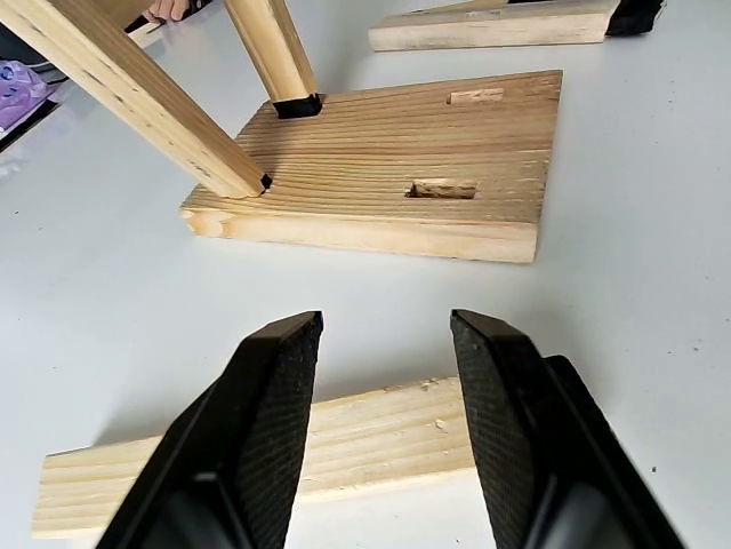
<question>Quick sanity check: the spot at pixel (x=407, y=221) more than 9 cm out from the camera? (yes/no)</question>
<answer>yes</answer>
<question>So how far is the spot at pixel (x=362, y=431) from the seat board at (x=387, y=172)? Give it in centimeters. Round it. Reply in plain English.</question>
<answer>15 cm or so.</answer>
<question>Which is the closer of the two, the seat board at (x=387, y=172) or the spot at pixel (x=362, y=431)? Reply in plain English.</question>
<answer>Closer: the spot at pixel (x=362, y=431)</answer>
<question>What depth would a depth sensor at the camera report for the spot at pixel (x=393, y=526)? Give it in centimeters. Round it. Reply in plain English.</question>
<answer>About 13 cm.</answer>
